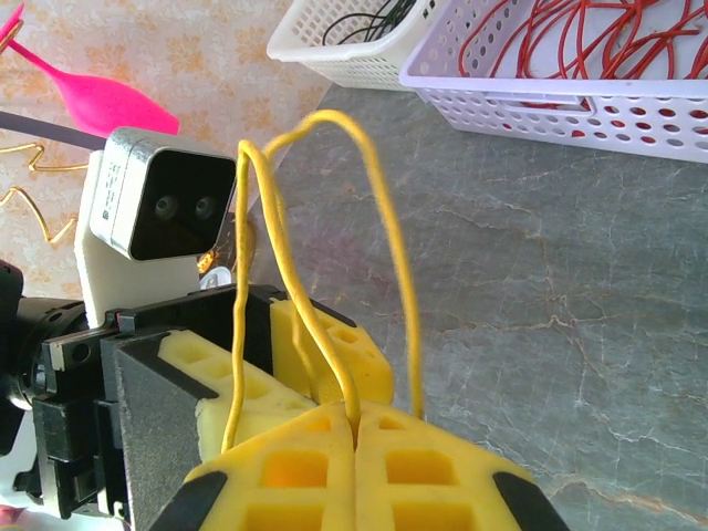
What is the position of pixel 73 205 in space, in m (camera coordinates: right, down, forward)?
(-0.370, -0.074, 0.556)

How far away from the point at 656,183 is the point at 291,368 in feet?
0.849

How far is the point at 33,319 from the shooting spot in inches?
7.34

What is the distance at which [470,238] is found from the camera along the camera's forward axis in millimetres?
350

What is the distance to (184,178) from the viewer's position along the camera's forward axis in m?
0.152

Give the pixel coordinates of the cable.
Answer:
(387, 221)

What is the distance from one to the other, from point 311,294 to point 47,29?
1.401 ft

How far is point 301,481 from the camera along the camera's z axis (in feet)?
0.238

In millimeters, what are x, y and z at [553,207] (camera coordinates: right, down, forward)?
(143, -40, 315)

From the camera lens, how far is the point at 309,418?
8.1cm

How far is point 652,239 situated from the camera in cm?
26.3

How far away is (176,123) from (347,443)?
0.523 meters

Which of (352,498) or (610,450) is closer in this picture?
(352,498)

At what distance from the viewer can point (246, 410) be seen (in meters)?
0.112

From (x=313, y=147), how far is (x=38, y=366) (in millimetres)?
444

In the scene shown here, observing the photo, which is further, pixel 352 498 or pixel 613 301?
pixel 613 301

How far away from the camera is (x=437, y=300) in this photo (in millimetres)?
344

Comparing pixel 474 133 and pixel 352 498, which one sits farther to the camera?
pixel 474 133
